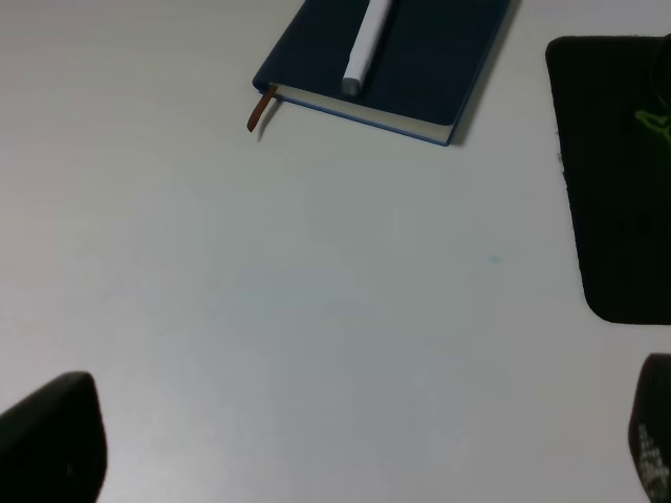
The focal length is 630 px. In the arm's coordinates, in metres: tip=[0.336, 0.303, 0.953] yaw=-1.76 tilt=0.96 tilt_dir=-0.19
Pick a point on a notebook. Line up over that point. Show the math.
Notebook: at (434, 44)
Spot straight below the gripper: below the picture
Offset right in the picture ≈ 0.070 m
Offset up in the picture ≈ 0.350 m
Picture right, in the arm's axes = (cos(yaw), sin(yaw)) = (cos(-1.76), sin(-1.76)) = (-0.188, -0.982)
Picture up, in the arm's axes = (-sin(yaw), cos(yaw)) = (0.982, -0.188)
Move = offset right × picture right + offset up × picture up = 0.070 × (-0.188, -0.982) + 0.350 × (0.982, -0.188) = (0.331, -0.135) m
New position = tip + move = (0.336, 0.303) + (0.331, -0.135) = (0.667, 0.168) m
Distance to move = √(0.331² + (-0.135)²) = 0.357 m
Already lined up (within 0.02 m)? 0.357 ≥ 0.02, so no
